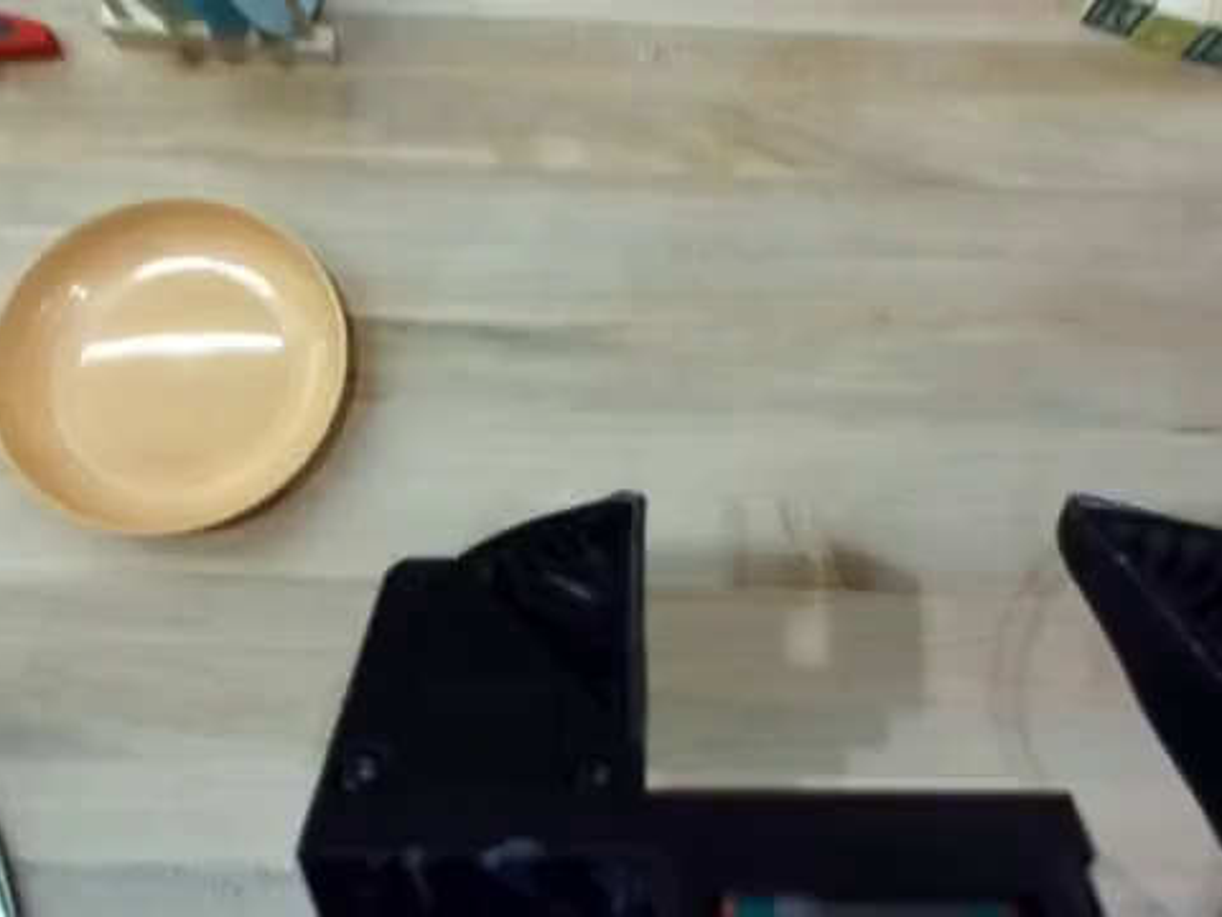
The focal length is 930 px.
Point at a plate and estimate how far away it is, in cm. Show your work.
Position in the image: (169, 345)
Edge pixels: (168, 202), (168, 533)
Span in pixels = 533 − 202 = 331 px
Physical span ≈ 17.3 cm
Distance from the camera = focal length × physical span / span in pixels = 930 × 17.3 / 331 = 48.6 cm
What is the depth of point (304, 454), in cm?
47.0
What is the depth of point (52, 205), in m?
0.498
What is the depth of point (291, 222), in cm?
50.1
